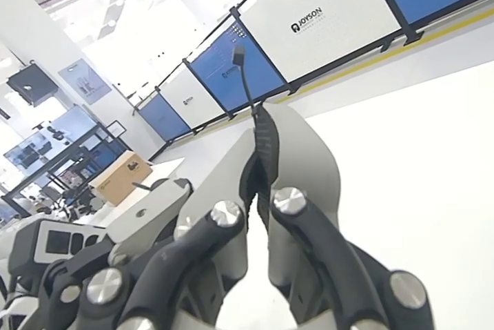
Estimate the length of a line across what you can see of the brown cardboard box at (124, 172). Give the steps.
Physical size ≈ 26.1 cm
Edge pixels: (101, 195), (140, 158)
Apparent size = √((140 − 101)² + (195 − 158)²) = 54 px
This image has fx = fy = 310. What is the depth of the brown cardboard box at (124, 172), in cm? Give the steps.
Depth = focal length × physical size ÷ apparent size = 310 × 26.1 ÷ 54 = 149.8 cm
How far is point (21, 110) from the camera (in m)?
4.654
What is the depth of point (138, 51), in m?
6.606
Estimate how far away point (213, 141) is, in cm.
365.7
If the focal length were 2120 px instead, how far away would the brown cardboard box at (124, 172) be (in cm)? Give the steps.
Depth = focal length × physical size ÷ apparent size = 2120 × 26.1 ÷ 54 = 1024.7 cm
